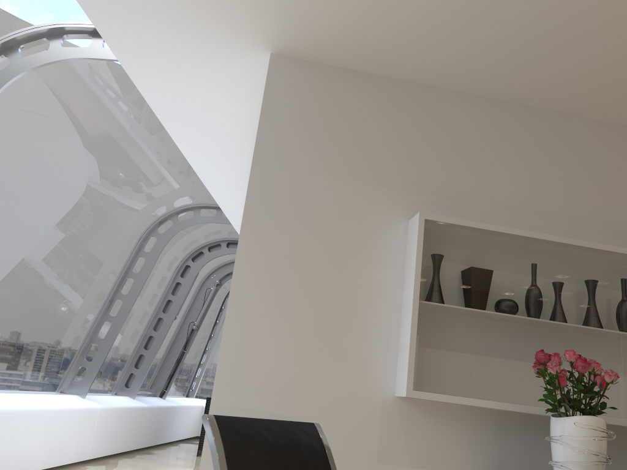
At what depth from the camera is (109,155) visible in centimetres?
534

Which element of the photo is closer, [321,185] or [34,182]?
[321,185]

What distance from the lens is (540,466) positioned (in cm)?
272

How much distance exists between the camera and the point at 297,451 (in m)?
2.13

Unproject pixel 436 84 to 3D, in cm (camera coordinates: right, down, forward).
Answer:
(73, -89, 320)

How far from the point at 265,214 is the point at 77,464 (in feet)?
16.1

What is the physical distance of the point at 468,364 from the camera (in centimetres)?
263

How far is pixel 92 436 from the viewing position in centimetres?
628

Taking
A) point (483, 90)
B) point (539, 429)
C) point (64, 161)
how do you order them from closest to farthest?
point (539, 429) → point (483, 90) → point (64, 161)

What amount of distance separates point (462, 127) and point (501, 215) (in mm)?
564

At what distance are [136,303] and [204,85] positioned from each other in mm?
4744

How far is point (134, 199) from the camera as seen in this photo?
6.24 m

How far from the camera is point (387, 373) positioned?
2.72 metres

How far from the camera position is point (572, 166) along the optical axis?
3.22 meters

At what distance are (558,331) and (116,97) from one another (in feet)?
12.4

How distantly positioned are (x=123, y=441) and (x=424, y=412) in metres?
5.71

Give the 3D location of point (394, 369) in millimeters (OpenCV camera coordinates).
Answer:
(405, 677, 2734)

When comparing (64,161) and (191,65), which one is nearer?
(191,65)

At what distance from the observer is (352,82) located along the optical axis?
3.14m

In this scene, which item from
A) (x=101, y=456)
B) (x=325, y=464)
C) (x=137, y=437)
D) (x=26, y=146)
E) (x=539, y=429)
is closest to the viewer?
(x=325, y=464)

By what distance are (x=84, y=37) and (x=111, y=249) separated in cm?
311

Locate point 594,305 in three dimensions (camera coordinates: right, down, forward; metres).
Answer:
(1.46, 0.36, 2.82)
